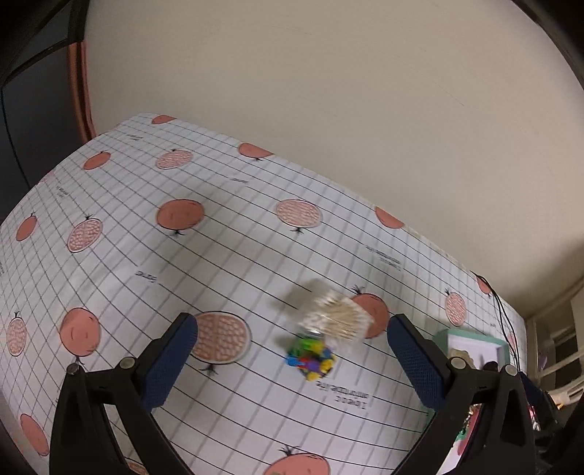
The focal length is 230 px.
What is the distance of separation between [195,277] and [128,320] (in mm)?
89

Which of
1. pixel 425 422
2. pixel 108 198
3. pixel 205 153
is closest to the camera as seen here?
pixel 425 422

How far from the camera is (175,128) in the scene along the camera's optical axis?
0.374 meters

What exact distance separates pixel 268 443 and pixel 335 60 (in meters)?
0.448

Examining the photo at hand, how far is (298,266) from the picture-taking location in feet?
0.847

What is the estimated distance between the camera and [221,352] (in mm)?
186

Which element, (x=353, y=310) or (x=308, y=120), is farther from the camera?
(x=308, y=120)

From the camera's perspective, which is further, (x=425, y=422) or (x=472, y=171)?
(x=472, y=171)

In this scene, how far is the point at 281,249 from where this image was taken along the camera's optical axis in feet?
0.874

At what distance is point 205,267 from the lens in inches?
9.06

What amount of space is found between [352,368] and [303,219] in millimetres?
198

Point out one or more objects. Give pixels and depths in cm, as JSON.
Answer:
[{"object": "tablecloth", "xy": [218, 263], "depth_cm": 23.7}]

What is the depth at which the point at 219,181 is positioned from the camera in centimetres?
31.0

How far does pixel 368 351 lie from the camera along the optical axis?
217mm

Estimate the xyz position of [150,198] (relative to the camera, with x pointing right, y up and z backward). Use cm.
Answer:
(-19.6, 7.3, -26.4)

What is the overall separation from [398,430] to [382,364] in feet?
0.282

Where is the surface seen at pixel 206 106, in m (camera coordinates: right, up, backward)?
(-0.163, 0.281, -0.347)

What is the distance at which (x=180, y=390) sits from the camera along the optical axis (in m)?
0.155
